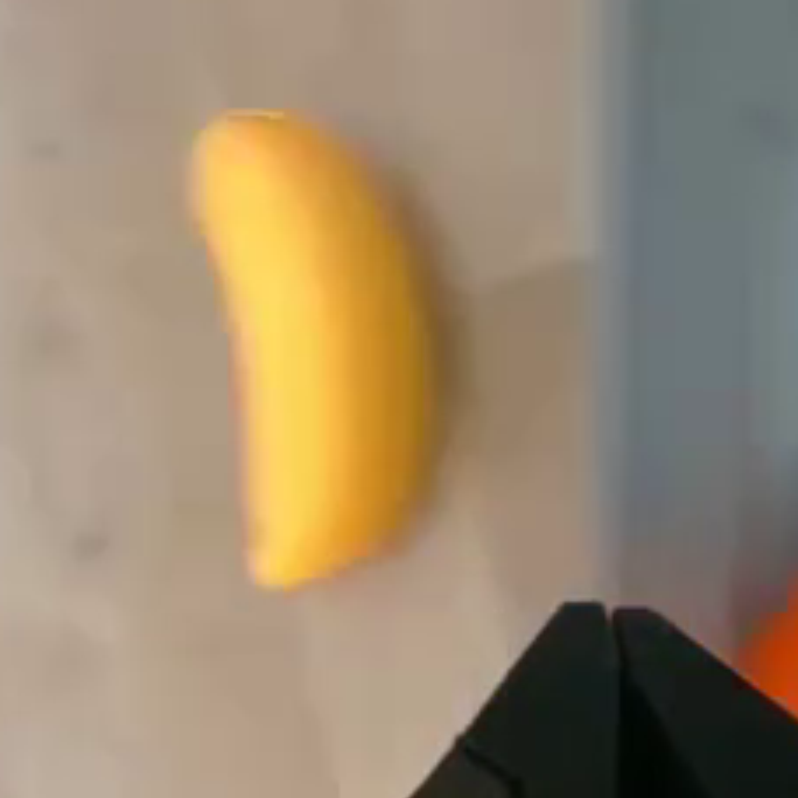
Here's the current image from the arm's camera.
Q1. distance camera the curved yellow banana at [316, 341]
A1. The camera is 20.1 cm from the curved yellow banana at [316, 341].

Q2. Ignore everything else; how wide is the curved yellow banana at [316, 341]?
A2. I'd say 3.8 cm.

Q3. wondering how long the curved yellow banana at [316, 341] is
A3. 8.4 cm end to end.

